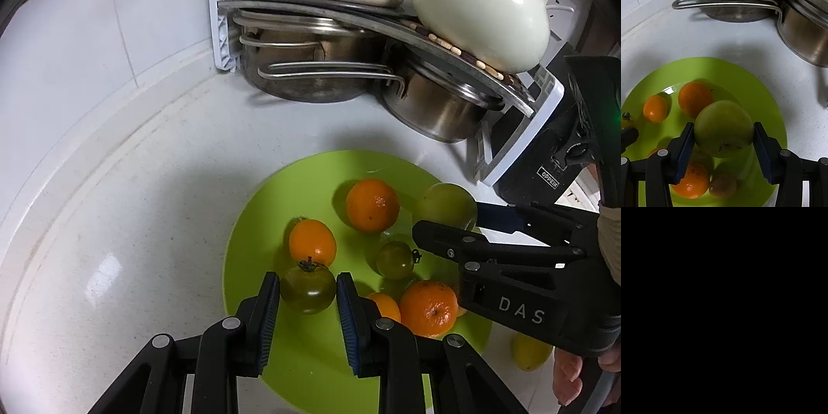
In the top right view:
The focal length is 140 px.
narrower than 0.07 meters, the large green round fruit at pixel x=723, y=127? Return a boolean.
true
